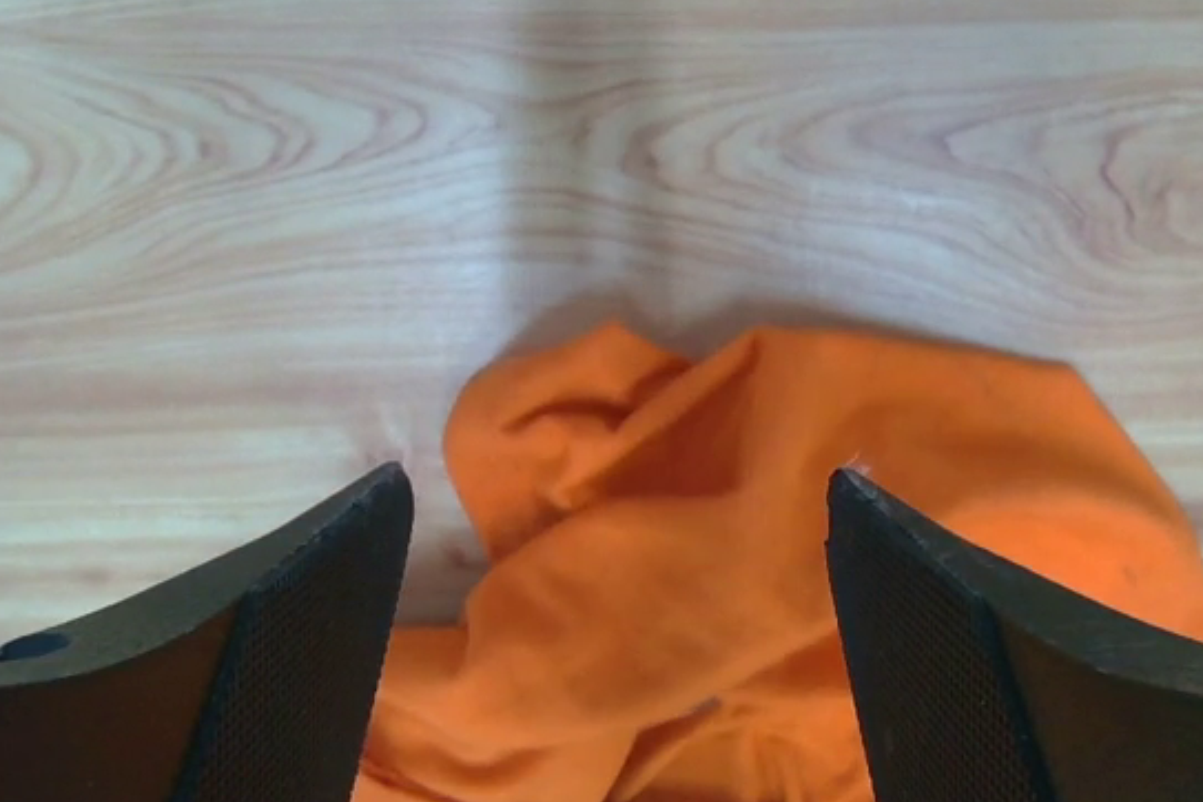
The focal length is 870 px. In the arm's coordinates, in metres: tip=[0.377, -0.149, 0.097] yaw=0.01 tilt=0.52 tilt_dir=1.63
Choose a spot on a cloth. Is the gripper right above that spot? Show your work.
Cloth: pixel (526, 789)
Spot straight below the gripper: (627, 361)
Offset right in the image ≈ -0.027 m
Offset up in the image ≈ -0.119 m
Image right, in the arm's axes = (cos(yaw), sin(yaw)) = (cos(0.01), sin(0.01)) = (1.000, 0.010)
Image up, in the arm's axes = (-sin(yaw), cos(yaw)) = (-0.010, 1.000)
Move = offset right · image right + offset up · image up = -0.027 · (1.000, 0.010) + (-0.119) · (-0.010, 1.000) = (-0.026, -0.119) m
New position = tip + move = (0.377, -0.149) + (-0.026, -0.119) = (0.351, -0.268) m
Distance to move = √((-0.026)² + (-0.119)²) = 0.122 m
Lined up (within 0.02 m)? 0.122 ≥ 0.02, so no
